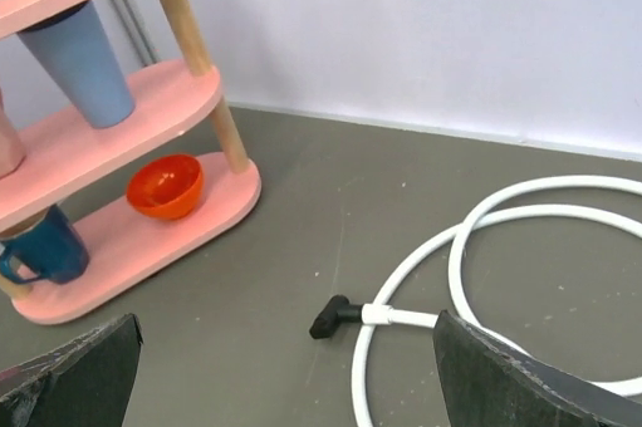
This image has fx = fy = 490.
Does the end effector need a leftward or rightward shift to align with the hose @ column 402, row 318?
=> right
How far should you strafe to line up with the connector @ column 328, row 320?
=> right: 3.5 cm
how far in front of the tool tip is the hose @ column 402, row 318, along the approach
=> 21.2 cm
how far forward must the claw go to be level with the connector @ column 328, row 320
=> 21.1 cm
